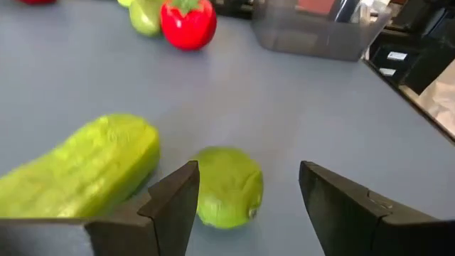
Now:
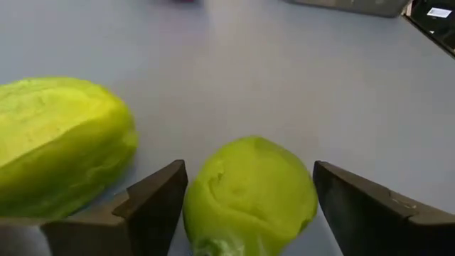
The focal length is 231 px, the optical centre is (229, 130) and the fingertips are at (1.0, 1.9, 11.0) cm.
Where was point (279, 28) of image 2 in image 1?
[263, 70]
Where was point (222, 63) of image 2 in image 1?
[221, 99]
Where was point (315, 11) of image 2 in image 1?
[292, 56]
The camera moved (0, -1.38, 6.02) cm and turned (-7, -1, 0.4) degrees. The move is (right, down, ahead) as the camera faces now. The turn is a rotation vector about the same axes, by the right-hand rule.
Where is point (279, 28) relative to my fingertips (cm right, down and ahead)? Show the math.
Match in image 1: (263, 70)
Lens distortion: small
Corrected for the turn = (263, 70) rotated by (7, 1, -0.4) degrees = (268, 38)
Parallax in x = 268 − 279 = -11 px
Pixels from centre = 268 − 229 = 39 px
Depth = (focal length × move right − pixels from centre × move ahead) / parallax = (231 × 0 − 39 × 6.02) / (-11) = (0 − 234.78) / (-11) = -234.78 / (-11) = 21.3 cm
Right of the camera ≈ 4.7 cm
Down from the camera ≈ -9.6 cm
From the fingertips = (right, down, depth) − fingertips = (4.7, -9.6, 21.3) − (1.0, 1.9, 11.0) = (3.7, -11.5, 10.3) cm
Is that point where the fingertips would close? no
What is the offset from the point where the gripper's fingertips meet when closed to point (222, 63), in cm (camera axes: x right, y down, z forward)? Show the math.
Match in image 1: (221, 99)
Lens distortion: small
Corrected for the turn = (221, 99) rotated by (7, 1, -0.4) degrees = (225, 70)
Parallax in y = 70 − 63 = 7 px, too small to triangulate
Estimated depth ≈ 16.4 cm
Right of the camera = (x − centre x) × depth / focal length = (222 − 229) × 16.4 / 231 = -0.5 cm
Down from the camera = (y − centre y) × depth / focal length = (63 − 130) × 16.4 / 231 = -4.8 cm
From the fingertips = (right, down, depth) − fingertips = (-0.5, -4.8, 16.4) − (1.0, 1.9, 11.0) = (-1.5, -6.7, 5.4) cm
Is that point where the fingertips would close? no
